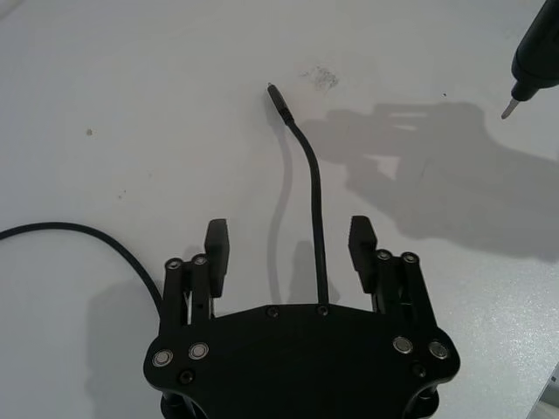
Of the point at (383,83) and the point at (483,291), the more distant from the viewpoint is the point at (383,83).
Along the camera's viewing axis, the point at (404,126) is 24.3 cm out.
Relative to the camera, the point at (542,233) sits at a depth of 21.3 cm.
Looking through the camera, the point at (469,277) is about 20.2 cm away.
The depth of the point at (481,304) is 19.6 cm.
